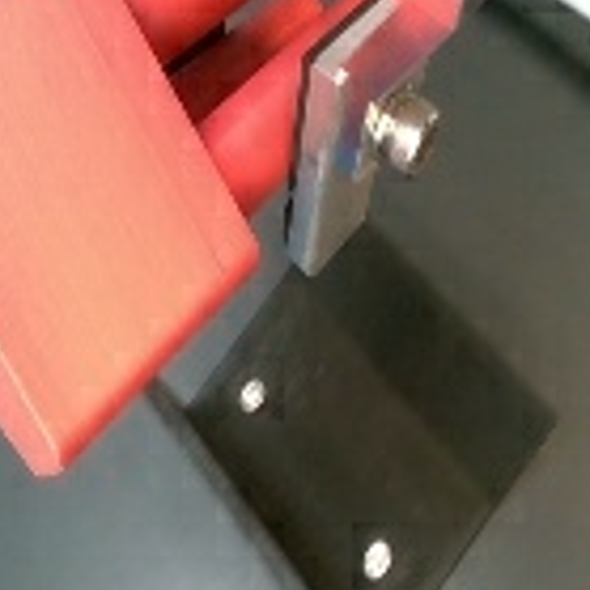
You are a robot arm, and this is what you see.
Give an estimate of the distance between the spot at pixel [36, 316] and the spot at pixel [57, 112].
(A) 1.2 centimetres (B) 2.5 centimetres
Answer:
B
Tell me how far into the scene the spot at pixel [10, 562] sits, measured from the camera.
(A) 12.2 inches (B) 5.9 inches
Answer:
A
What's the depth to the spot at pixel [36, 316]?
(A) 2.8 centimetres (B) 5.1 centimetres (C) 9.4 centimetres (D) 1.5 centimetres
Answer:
C
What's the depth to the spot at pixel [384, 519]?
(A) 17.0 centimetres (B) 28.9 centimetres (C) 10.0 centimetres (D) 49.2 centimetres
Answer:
B
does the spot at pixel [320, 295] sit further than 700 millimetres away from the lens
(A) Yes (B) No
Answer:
B
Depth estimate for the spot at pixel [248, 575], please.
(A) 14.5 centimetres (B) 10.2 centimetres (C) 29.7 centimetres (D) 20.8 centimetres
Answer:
C
